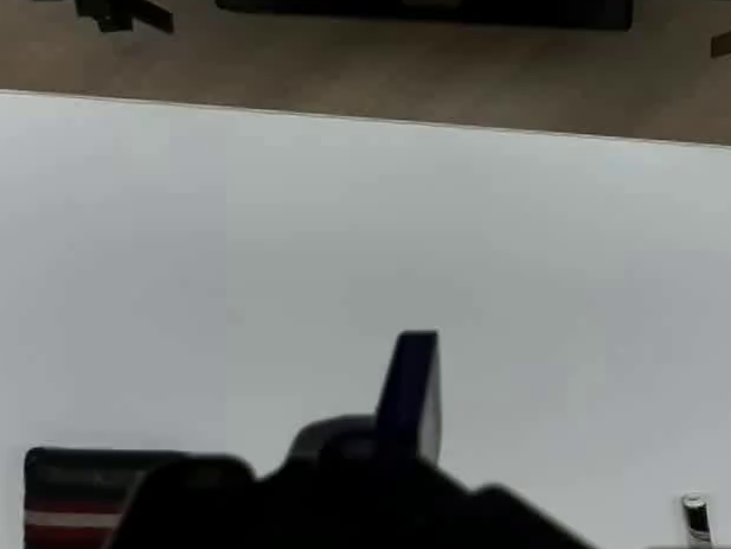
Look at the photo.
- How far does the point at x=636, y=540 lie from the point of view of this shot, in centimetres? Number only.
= 65.1
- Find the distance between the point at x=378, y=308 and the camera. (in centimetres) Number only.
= 62.7
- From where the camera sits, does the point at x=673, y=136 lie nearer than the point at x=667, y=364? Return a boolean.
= False
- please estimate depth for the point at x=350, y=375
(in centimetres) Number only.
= 63.7
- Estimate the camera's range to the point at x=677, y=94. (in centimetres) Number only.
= 130.1
